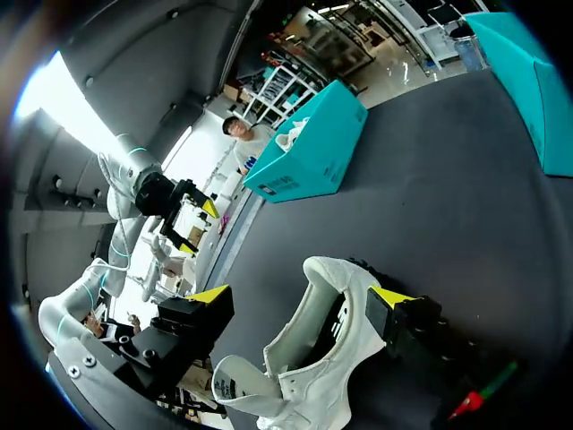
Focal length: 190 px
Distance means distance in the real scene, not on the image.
direct distance the spot at pixel <234, 72>–the spot at pixel <183, 242>: 198.5 inches.
camera-to-spot at pixel <354, 304> distance: 5.7 inches.
real distance the spot at pixel <303, 248> to the spot at pixel <354, 304>: 10.3 inches.
the spot at pixel <183, 242> depth: 13.2 inches.
camera-to-spot at pixel <294, 98> distance: 125.6 inches.
lens-to-spot at pixel <220, 358> distance: 17.6 inches.
the spot at pixel <215, 215>/the spot at pixel <303, 248> closer to camera: The spot at pixel <215, 215>.
the spot at pixel <294, 98> distance from the spot at pixel <220, 358>: 156.3 inches.
